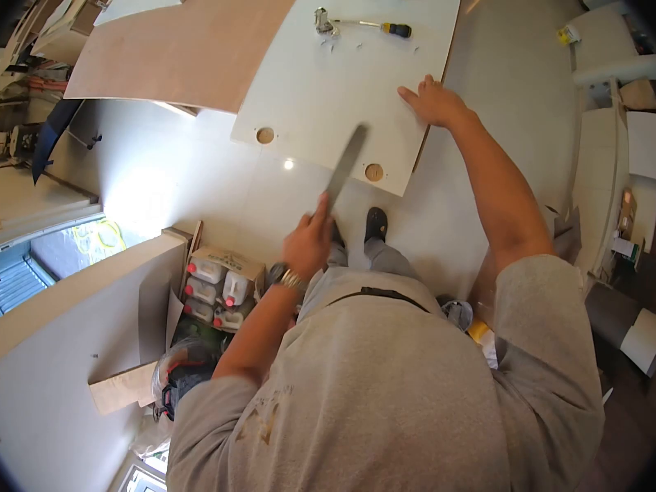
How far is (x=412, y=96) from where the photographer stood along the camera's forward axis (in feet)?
1.22

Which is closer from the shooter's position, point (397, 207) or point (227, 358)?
point (227, 358)

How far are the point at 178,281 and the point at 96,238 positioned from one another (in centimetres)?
102.4

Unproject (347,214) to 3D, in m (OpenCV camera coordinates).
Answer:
(0.100, -0.157, 1.272)

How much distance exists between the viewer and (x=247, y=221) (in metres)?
1.24

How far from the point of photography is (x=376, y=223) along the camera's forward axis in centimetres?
121.8

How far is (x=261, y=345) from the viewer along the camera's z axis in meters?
0.38

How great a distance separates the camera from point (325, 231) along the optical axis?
0.47m

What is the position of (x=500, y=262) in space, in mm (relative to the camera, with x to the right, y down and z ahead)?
(206, 20, 251)

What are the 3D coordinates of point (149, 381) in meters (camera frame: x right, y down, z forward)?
(-0.789, 0.597, 0.787)

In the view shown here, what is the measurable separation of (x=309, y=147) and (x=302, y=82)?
0.14 metres

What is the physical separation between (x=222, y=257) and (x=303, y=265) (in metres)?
0.87

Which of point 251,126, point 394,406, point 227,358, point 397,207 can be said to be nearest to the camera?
point 394,406

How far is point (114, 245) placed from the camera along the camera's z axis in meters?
1.33

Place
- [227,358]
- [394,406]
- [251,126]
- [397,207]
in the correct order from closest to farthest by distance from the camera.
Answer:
[394,406] < [227,358] < [251,126] < [397,207]

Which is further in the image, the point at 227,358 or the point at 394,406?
the point at 227,358

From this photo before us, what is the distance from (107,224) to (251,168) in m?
1.24

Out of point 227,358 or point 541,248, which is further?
point 227,358

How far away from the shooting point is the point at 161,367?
82.6 centimetres

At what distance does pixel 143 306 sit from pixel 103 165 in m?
1.16

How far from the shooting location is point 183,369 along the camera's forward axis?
0.92 m

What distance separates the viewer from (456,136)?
0.31m

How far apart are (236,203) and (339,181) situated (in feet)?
2.99
